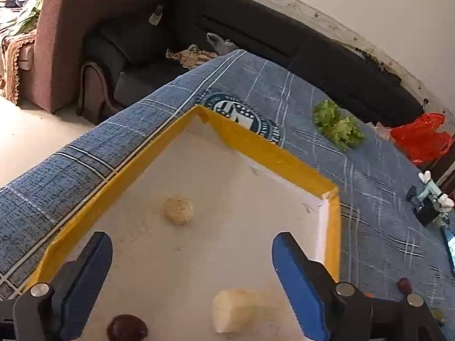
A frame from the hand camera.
Query: Of the two sideways gaps around the dark plum, is the gap to the left border the smaller one?
Result: yes
Query: Suppose you stand behind the camera facing the same way. Which shoulder, right or left, is the dark plum farther from?
Result: right
